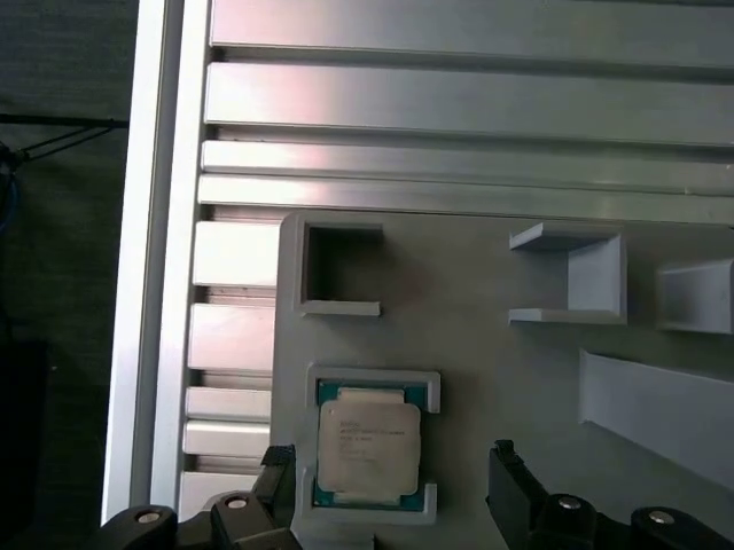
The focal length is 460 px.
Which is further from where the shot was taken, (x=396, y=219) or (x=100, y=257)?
(x=100, y=257)

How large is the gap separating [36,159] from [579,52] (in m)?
1.29

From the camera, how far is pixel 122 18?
1.14m

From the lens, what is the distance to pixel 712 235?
21.2 cm

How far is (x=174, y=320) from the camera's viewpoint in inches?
8.61

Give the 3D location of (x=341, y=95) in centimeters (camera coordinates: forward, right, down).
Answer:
(22.4, -1.2, -9.1)

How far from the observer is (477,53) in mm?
224

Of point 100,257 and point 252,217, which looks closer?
point 252,217

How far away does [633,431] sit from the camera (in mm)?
170

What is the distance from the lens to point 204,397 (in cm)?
21.7

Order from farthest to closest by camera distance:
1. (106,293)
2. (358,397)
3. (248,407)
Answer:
(106,293), (248,407), (358,397)

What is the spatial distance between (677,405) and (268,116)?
0.21m

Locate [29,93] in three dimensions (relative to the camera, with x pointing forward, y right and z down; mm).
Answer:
(1125, -839, -466)

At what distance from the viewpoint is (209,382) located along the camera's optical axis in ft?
0.72

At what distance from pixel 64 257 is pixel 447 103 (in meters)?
1.16

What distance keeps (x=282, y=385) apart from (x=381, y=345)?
0.05 m

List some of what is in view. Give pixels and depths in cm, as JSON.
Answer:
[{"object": "cpu", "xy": [367, 445], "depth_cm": 19.2}, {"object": "grey tray", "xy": [505, 390], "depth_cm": 20.8}]

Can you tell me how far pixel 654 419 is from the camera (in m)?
0.16
